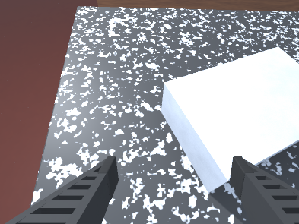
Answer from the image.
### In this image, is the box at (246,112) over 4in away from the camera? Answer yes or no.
yes

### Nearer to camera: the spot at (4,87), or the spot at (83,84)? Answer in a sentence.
Of the spot at (4,87) and the spot at (83,84), the lower depth value goes to the spot at (83,84).

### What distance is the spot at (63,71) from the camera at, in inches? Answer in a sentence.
Relative to the camera, the spot at (63,71) sits at a depth of 9.8in.

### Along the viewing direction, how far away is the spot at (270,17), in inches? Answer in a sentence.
Seen from the camera, the spot at (270,17) lies at a depth of 13.3in.

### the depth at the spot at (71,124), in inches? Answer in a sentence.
The photo places the spot at (71,124) at a depth of 8.0in.

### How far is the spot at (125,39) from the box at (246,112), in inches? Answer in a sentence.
The distance separating the spot at (125,39) and the box at (246,112) is roughly 8.5in.

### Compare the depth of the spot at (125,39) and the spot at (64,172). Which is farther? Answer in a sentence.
As for the spot at (125,39) and the spot at (64,172), the farther away is the spot at (125,39).

